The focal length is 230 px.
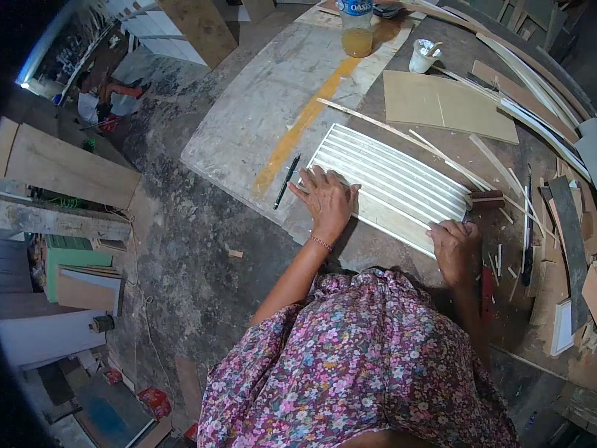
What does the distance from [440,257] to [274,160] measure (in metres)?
0.433

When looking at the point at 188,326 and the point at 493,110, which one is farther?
the point at 188,326

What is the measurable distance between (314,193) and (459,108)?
16.45 inches

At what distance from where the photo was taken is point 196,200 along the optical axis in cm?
163.2

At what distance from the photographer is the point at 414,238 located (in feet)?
1.318

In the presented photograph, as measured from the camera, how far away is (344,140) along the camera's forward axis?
45.9 centimetres

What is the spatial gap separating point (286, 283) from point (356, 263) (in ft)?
0.483

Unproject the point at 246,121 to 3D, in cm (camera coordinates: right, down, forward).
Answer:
(-15.6, -28.9, 59.6)

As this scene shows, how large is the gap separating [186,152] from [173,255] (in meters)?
1.305

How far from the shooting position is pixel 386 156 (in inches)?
17.21

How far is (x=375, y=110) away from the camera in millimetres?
461

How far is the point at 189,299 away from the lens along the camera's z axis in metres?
1.588

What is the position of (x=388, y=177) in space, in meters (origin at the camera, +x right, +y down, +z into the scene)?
(0.178, -0.096, 0.429)

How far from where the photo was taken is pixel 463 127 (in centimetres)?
40.2

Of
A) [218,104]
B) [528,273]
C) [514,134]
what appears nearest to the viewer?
[528,273]

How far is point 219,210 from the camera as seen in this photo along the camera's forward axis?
156.6cm

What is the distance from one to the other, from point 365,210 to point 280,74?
0.501 m

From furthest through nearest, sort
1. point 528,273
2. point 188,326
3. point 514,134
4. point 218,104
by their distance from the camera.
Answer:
point 188,326
point 218,104
point 514,134
point 528,273

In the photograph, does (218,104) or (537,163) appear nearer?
(537,163)

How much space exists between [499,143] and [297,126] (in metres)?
0.528

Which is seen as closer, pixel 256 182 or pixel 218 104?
pixel 256 182

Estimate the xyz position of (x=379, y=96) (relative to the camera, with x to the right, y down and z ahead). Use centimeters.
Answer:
(18.0, -30.8, 46.0)

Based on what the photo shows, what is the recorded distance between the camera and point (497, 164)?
1.236 feet
